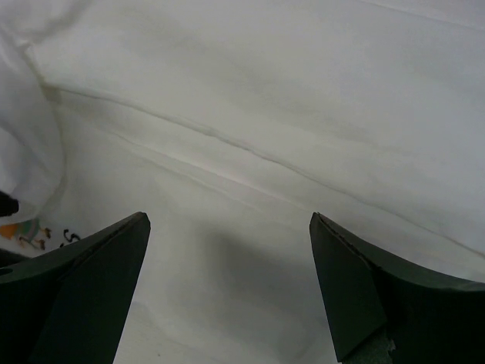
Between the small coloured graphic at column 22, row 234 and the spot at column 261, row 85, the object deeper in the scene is the small coloured graphic at column 22, row 234.
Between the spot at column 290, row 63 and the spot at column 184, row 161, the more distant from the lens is the spot at column 184, row 161.
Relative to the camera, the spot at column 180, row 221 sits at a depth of 226 mm.
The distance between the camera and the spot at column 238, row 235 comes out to 212 mm.
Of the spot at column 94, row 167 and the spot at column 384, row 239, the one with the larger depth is the spot at column 94, row 167.
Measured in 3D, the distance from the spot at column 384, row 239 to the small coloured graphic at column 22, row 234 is 314 mm.
